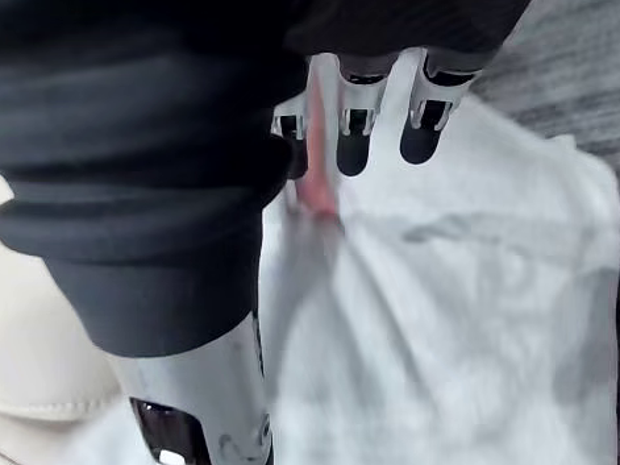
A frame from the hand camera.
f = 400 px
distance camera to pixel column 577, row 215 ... 34.9 centimeters
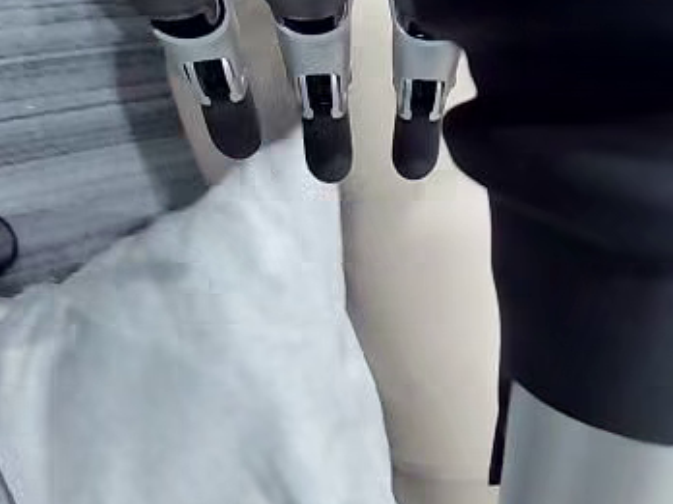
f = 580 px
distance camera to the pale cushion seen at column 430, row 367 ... 31.7 centimeters
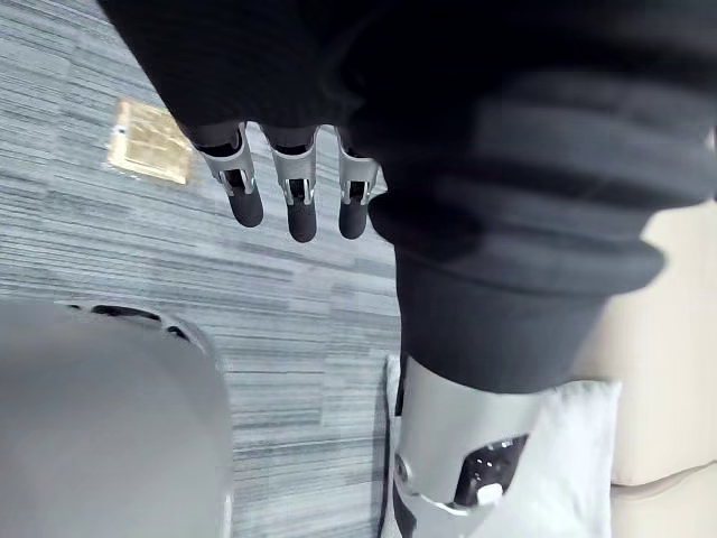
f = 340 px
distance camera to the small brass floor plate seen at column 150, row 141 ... 50.8 centimeters
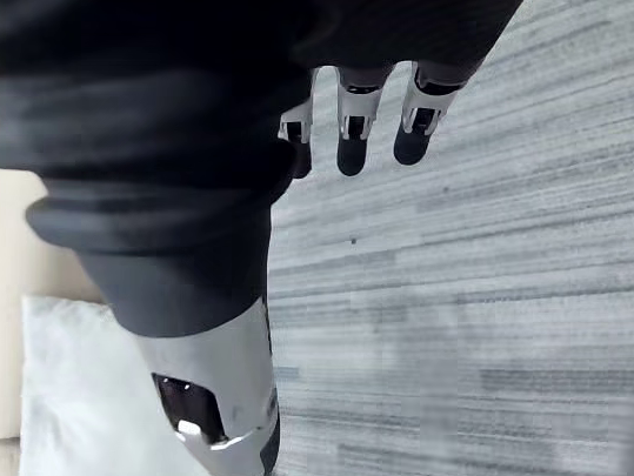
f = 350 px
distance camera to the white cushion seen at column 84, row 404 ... 50.9 centimeters
